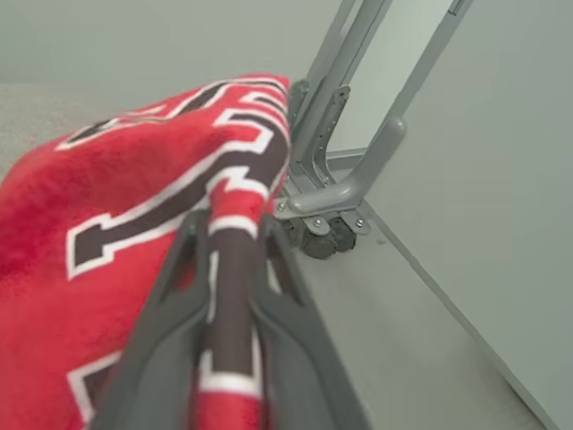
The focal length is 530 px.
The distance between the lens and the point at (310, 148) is 87 cm.
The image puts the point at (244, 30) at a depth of 76 cm.
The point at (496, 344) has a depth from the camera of 71 cm.
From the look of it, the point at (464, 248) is 73 cm from the camera.
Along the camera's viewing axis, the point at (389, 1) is 79 cm out.
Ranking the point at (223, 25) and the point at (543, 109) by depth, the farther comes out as the point at (223, 25).
